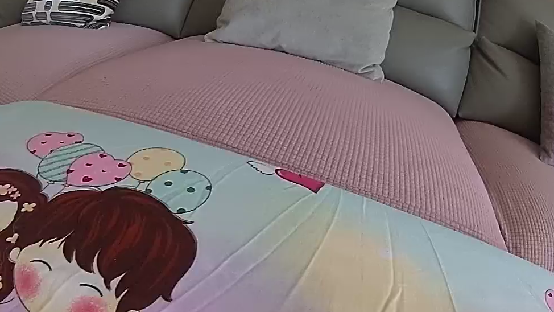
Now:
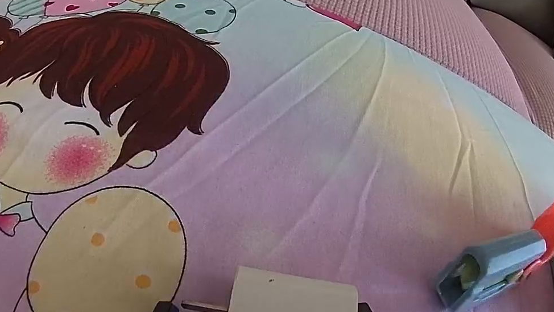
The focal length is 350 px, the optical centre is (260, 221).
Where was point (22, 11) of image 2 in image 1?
[49, 175]
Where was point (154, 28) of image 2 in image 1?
[146, 207]
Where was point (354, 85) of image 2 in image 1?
[296, 252]
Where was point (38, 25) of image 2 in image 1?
[61, 193]
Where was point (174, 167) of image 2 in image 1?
out of view
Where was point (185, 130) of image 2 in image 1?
[160, 298]
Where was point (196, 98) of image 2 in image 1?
[169, 273]
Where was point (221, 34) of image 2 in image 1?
[196, 213]
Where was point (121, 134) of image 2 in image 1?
[117, 297]
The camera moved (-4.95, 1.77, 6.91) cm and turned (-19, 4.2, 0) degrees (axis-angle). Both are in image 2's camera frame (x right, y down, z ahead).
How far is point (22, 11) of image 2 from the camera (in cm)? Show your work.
In image 1: (49, 175)
Lens distortion: too large to triangulate
Estimated depth ≈ 17.2 cm
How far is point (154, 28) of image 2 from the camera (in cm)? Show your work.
In image 1: (146, 207)
Lens distortion: too large to triangulate
Estimated depth ≈ 18.7 cm
